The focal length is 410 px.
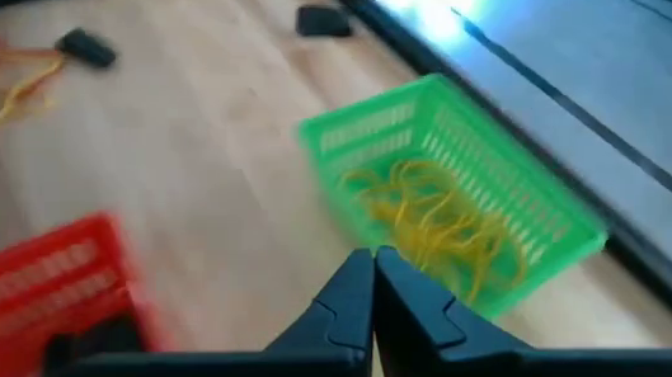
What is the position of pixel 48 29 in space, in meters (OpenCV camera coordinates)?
(-0.271, -0.150, 0.388)

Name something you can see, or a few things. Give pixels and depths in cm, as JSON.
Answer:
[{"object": "green basket", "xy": [532, 207], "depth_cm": 24.9}]

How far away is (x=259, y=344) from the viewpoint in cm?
22.7

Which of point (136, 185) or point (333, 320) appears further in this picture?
point (136, 185)

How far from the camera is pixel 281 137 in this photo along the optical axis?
323mm

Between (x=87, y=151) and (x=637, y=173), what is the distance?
5.891ft

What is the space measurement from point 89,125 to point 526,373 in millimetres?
356

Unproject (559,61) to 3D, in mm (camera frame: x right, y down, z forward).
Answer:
(1046, -595, 1924)

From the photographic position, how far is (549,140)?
1.60m

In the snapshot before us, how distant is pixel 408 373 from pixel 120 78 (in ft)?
1.20

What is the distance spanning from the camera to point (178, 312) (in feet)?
0.77

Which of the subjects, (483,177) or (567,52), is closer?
(483,177)

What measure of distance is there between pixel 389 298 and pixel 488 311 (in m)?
0.14

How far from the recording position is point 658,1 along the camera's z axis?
234.3 centimetres

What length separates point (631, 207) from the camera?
56.13 inches

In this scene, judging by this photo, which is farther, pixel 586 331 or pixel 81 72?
pixel 81 72

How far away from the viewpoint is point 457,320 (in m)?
0.07

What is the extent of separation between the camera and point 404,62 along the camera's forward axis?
1.282ft
